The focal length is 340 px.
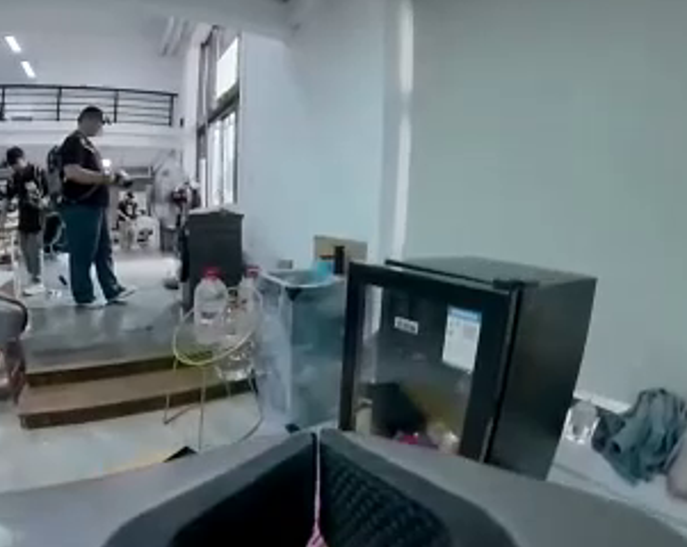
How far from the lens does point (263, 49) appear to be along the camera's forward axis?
291.7 cm

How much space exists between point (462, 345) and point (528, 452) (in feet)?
1.193

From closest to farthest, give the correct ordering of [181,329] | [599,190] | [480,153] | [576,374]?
[576,374]
[599,190]
[480,153]
[181,329]

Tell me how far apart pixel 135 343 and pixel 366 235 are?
5.903 feet

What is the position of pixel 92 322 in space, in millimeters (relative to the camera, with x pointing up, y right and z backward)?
(-419, -2070, -2436)

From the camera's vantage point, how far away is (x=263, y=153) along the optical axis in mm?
3066

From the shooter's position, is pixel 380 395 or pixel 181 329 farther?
pixel 181 329

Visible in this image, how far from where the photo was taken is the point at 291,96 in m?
2.576

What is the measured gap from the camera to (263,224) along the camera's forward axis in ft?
10.438

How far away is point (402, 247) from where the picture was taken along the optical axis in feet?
6.551

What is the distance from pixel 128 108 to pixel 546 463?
267.13 inches

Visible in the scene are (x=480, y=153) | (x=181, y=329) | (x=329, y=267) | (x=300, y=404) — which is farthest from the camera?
(x=181, y=329)

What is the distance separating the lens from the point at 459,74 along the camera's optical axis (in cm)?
158.1

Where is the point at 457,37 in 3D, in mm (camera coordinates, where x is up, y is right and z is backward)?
(1220, 611, -1553)

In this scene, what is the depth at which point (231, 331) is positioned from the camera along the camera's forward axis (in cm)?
210.6

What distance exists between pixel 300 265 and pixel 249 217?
1151 mm

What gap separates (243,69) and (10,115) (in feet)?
15.524

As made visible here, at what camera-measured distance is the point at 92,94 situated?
4.627 meters

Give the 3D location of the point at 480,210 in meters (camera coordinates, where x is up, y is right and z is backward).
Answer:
(0.299, 0.661, -1.600)

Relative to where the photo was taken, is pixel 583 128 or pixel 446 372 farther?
pixel 583 128

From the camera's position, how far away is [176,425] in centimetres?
173.0

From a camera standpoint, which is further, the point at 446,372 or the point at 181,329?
the point at 181,329

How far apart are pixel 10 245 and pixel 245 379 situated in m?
2.773
